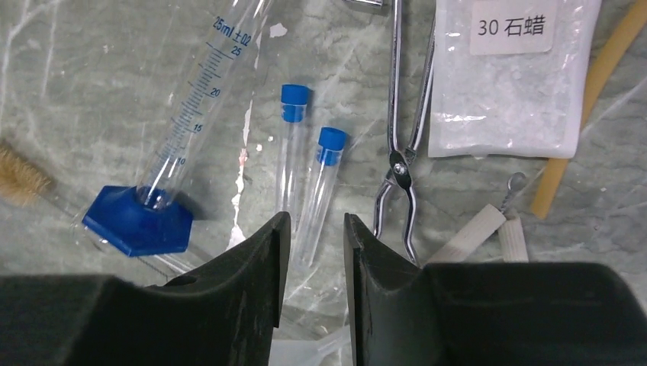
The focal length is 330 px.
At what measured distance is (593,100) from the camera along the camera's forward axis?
0.13 m

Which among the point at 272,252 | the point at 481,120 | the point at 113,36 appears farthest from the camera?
the point at 113,36

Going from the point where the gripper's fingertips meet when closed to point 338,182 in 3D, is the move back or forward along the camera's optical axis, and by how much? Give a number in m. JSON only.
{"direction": "forward", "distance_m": 0.027}

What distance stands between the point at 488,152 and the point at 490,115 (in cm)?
1.8

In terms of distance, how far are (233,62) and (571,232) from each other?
0.578 ft

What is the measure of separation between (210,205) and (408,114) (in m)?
0.13

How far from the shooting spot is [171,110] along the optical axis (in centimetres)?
18.9

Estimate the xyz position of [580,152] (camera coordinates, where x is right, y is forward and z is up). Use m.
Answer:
(0.110, 0.144, 0.013)

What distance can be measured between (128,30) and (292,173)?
12.0cm

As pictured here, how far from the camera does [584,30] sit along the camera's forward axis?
12.2cm

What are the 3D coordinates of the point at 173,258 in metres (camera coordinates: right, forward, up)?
(-0.106, 0.224, -0.053)

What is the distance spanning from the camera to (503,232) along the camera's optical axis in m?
0.16

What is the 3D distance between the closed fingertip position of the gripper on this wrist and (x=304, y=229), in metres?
0.04

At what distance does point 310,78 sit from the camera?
164 millimetres

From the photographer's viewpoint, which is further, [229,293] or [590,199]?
[590,199]

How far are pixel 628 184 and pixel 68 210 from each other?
33.2 cm

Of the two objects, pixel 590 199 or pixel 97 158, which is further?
pixel 97 158

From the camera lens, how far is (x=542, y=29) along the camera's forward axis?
4.89 inches

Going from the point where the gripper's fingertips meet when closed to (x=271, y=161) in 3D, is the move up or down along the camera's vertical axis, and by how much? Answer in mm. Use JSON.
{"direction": "up", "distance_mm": 30}

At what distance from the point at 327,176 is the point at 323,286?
0.229ft

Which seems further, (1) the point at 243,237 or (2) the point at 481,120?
(1) the point at 243,237

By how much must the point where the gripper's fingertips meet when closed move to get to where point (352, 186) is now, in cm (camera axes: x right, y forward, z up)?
(1.8, 2.6, 1.6)

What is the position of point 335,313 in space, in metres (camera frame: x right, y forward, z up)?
(0.004, 0.204, -0.081)

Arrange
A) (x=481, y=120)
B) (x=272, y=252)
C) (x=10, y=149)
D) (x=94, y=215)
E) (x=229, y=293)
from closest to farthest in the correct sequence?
(x=229, y=293), (x=272, y=252), (x=481, y=120), (x=94, y=215), (x=10, y=149)

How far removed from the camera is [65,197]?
0.23 metres

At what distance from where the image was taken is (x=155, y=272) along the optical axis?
232 millimetres

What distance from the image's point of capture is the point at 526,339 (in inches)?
1.18
